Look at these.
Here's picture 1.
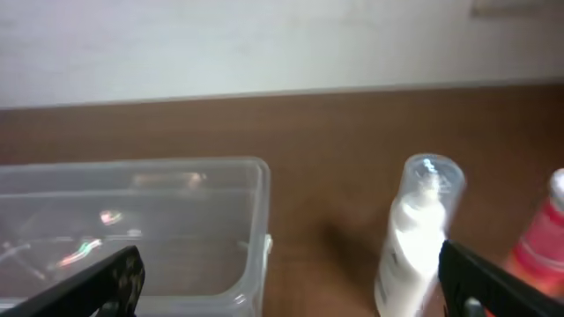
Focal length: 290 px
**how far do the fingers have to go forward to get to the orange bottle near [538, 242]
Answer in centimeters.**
Around 6.3 cm

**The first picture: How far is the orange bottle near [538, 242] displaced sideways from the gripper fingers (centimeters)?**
Right: 15.6 cm

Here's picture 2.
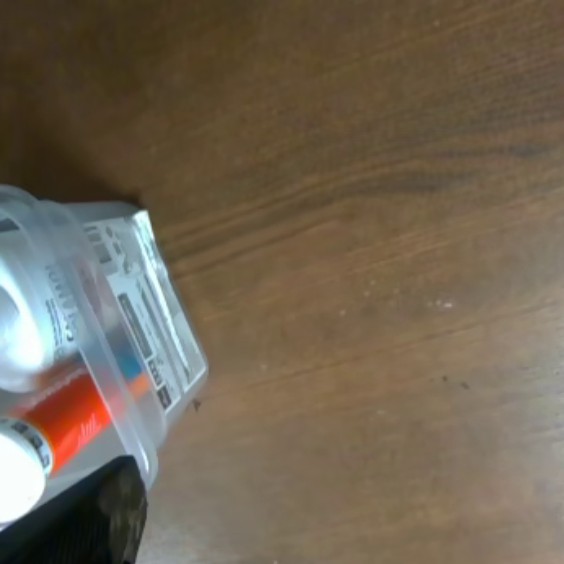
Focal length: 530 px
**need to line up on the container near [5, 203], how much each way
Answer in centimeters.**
Left: 11.9 cm, then up: 2.3 cm

